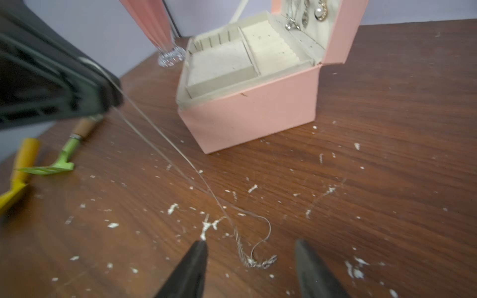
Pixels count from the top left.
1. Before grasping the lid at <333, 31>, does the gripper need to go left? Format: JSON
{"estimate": false}
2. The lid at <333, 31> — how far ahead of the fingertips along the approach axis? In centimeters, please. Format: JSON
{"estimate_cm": 14.3}
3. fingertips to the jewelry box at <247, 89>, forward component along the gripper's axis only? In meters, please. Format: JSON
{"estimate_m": 0.149}
